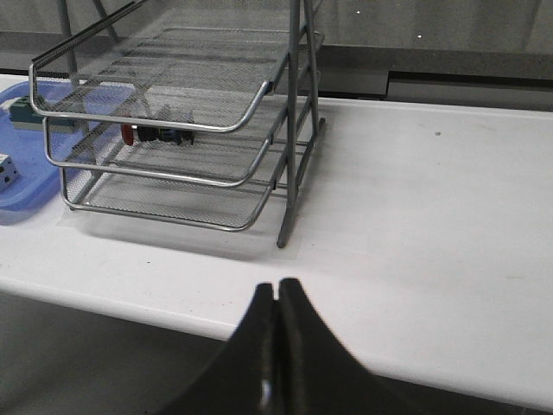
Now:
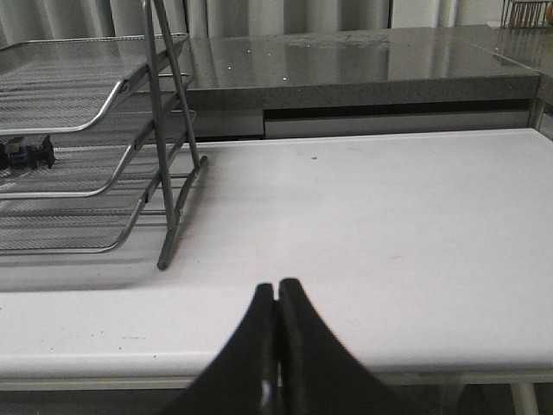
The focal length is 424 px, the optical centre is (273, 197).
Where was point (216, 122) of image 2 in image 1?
[338, 78]
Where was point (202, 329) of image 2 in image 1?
hidden
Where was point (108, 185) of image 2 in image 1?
[245, 179]
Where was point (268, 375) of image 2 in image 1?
on the gripper
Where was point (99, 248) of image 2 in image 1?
[232, 227]
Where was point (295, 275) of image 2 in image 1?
[404, 279]
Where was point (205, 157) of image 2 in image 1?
[323, 119]
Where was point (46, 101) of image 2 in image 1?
[191, 78]
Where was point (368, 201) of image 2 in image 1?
[492, 200]
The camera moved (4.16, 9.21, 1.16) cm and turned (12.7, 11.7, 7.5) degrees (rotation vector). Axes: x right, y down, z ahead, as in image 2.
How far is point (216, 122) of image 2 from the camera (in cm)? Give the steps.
Same point in image 1: (338, 78)
Lens distortion: small
Without the rotation = (338, 78) rotated by (-12.7, -11.7, -7.5) degrees = (241, 174)
Disparity in y = 174 − 122 = 52 px
Pixels from centre = 174 − 197 = -23 px
Depth = (focal length × move down − pixels from centre × move ahead) / disparity = (424 × 9.21 − (-23) × 1.16) / 52 = (3905.04 − (-26.68)) / 52 = 3931.72 / 52 = 75.6 cm
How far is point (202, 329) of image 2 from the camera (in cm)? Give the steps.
Same point in image 1: hidden, so can't triangulate
Estimated depth ≈ 36.7 cm
